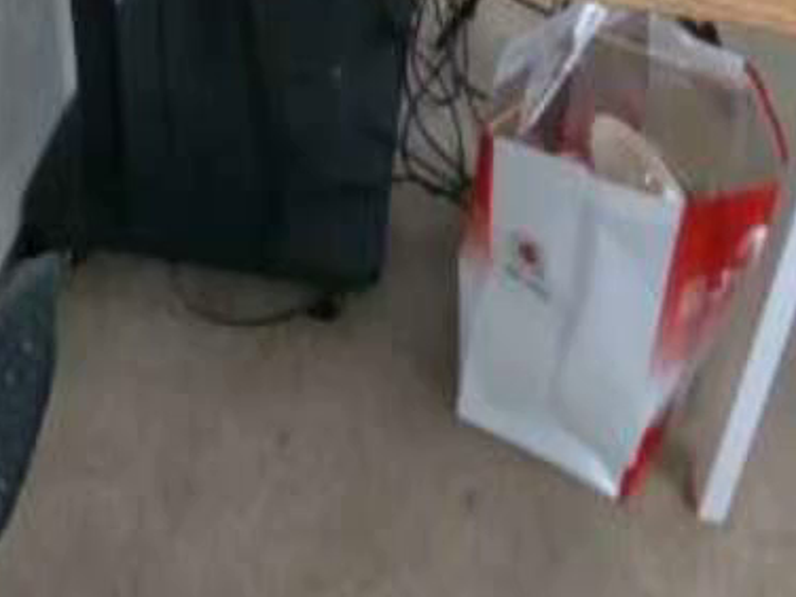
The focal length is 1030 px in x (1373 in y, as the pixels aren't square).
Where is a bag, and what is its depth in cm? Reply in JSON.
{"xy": [636, 149], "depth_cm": 104.6}
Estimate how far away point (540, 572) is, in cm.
110.8
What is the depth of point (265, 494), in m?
1.14
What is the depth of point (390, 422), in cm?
120.5
